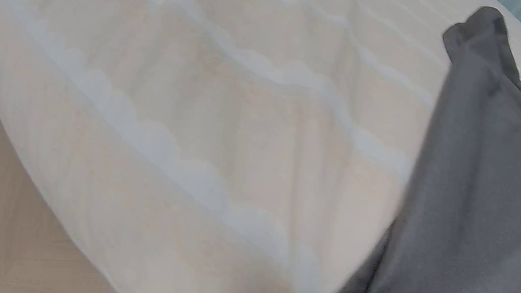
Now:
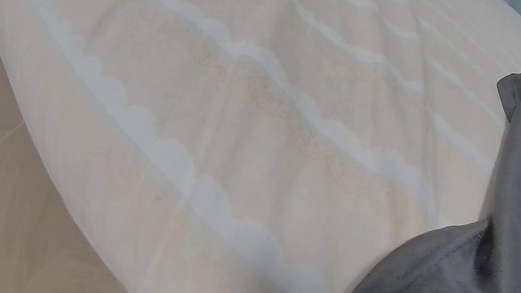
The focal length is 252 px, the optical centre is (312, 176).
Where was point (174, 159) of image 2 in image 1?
[95, 83]
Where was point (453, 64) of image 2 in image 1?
[391, 11]
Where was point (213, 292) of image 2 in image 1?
[116, 192]
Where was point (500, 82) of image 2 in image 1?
[445, 33]
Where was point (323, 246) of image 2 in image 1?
[221, 146]
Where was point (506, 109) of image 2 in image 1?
[450, 54]
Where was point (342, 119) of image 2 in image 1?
[254, 46]
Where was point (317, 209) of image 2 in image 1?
[218, 115]
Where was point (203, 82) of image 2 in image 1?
[128, 25]
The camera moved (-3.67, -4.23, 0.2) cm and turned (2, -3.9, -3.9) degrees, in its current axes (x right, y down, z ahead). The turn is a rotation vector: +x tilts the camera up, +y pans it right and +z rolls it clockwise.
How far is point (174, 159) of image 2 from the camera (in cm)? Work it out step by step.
Same point in image 1: (95, 83)
Lens distortion: too large to triangulate
Depth ≈ 10.4 cm
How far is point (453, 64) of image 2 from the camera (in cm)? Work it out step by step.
Same point in image 1: (391, 11)
Lens distortion: too large to triangulate
Depth ≈ 22.6 cm
